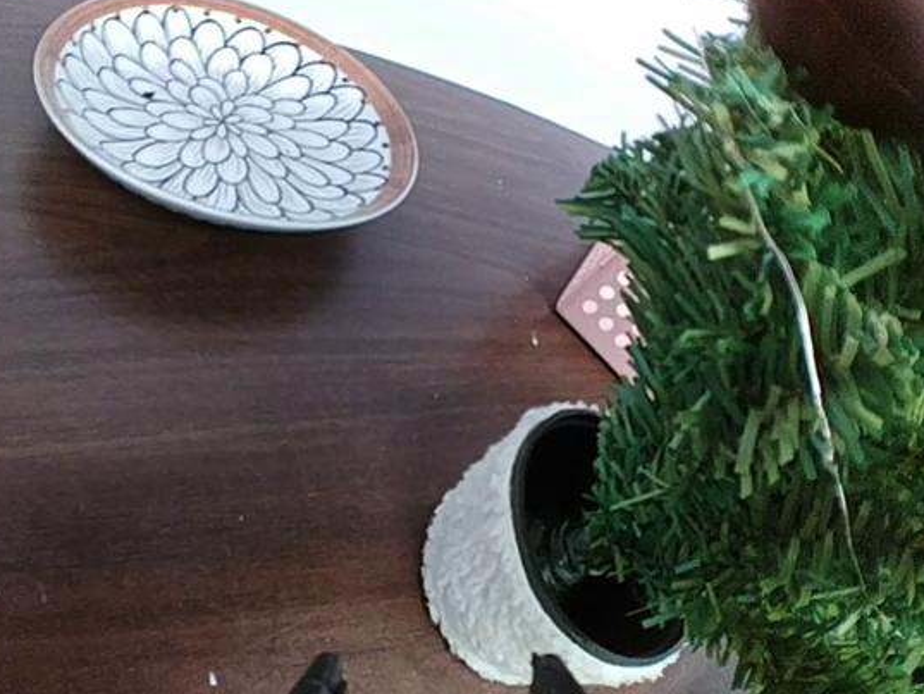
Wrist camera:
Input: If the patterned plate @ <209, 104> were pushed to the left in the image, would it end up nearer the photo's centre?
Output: no
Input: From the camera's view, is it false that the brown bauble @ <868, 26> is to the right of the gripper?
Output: no
